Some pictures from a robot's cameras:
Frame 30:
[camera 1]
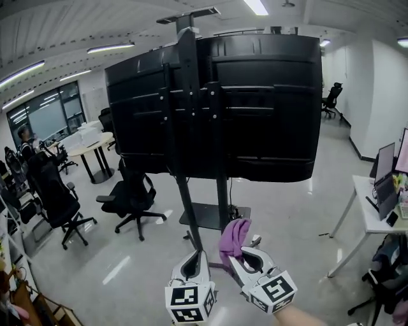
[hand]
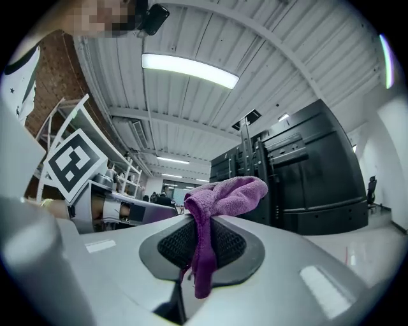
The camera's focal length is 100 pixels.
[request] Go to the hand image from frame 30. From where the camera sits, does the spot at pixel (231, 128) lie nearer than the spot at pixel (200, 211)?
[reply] No.
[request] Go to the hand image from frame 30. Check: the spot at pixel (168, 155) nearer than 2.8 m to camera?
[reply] No.
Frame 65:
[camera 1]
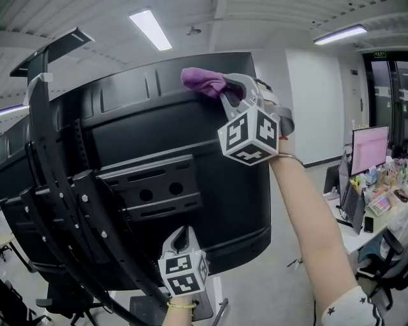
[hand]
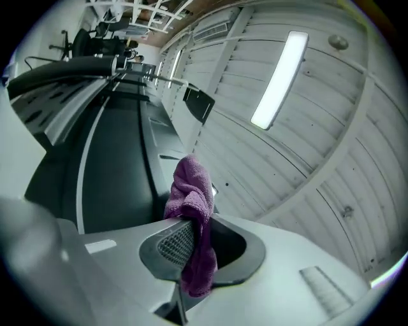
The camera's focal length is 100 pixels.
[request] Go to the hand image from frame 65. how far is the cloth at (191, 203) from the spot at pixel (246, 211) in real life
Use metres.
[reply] Approximately 1.72 m.
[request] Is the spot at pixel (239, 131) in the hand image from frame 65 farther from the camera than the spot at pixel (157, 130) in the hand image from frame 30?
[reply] No.
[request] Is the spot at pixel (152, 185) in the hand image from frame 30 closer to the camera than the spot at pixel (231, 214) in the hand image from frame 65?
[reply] No.
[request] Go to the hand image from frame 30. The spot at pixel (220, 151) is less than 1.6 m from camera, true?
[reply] No.
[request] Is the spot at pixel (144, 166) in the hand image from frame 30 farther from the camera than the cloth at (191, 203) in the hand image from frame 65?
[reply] Yes.
